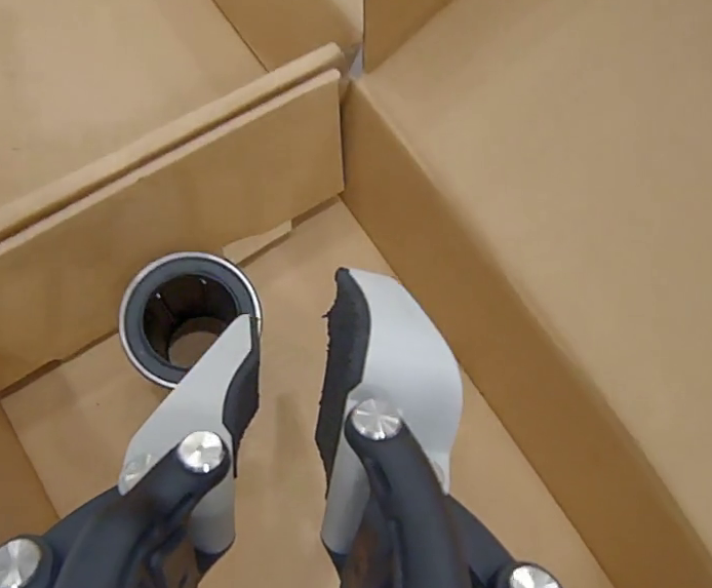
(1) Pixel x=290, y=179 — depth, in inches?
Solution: Roughly 8.9 in from the viewpoint.
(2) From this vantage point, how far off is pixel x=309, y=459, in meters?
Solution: Estimated at 0.225 m.
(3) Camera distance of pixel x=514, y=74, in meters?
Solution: The depth is 0.187 m.
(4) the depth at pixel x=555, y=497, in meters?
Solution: I'd say 0.237 m.
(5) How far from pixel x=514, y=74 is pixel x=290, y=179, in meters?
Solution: Looks like 0.099 m.
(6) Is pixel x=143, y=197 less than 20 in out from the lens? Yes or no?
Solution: yes
